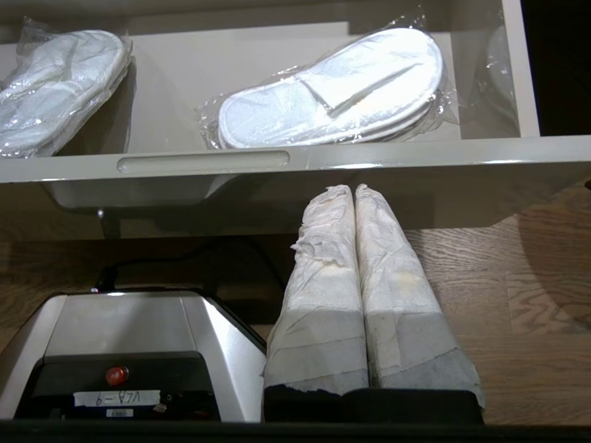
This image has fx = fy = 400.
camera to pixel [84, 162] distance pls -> The z-distance from the camera to pixel [84, 162] is 28.4 cm.
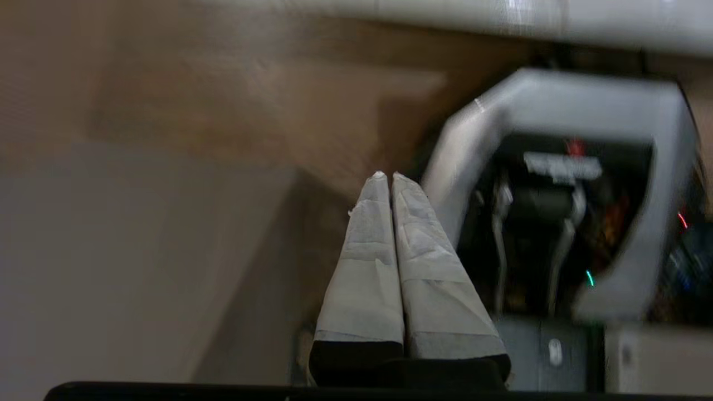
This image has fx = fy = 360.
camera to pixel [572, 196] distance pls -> The z-distance from the camera to pixel [572, 196] is 71.6 cm.
